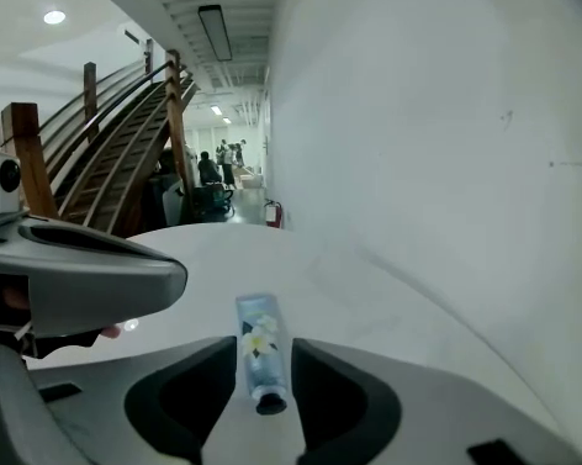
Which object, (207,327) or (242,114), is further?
(242,114)

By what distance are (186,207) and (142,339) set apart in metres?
2.272

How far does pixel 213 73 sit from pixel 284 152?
249.3 centimetres

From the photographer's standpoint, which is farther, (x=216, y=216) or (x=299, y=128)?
(x=216, y=216)

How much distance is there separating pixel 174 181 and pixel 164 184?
159 millimetres

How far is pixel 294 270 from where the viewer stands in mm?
230

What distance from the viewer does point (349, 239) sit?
1.578 feet

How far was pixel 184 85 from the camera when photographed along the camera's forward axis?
82.18 inches

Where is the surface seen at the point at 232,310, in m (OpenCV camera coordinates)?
(-0.057, 0.077, 0.167)

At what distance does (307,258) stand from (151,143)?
6.076 feet

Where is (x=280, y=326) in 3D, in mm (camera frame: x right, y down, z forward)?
(-8, 83, 153)

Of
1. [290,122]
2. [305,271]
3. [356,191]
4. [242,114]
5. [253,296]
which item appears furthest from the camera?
[242,114]

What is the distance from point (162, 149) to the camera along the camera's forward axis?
61.91 inches

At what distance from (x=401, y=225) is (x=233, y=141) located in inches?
131.65

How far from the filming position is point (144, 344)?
0.396 feet

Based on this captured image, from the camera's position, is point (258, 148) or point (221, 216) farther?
point (258, 148)

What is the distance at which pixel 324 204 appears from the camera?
2.122 ft

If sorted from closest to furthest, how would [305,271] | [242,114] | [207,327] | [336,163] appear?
[207,327], [305,271], [336,163], [242,114]

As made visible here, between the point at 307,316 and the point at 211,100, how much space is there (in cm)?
363.9

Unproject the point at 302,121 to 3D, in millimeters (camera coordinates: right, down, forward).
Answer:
(68, -554, 858)

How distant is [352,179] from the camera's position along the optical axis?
1.502 ft

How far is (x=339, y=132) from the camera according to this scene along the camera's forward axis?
1.630 feet

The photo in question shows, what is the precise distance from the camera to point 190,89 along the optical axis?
7.150 ft
